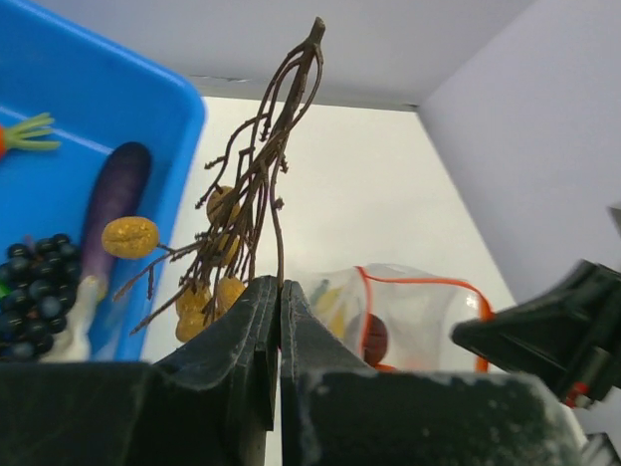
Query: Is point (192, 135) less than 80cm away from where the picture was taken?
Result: Yes
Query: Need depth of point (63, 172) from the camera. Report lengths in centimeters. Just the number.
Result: 45
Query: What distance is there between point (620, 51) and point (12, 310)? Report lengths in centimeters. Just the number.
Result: 88
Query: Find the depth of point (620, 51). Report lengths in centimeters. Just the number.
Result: 69
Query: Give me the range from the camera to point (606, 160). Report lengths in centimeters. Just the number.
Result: 72
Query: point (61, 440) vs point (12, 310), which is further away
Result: point (12, 310)
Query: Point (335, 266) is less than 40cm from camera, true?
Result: No
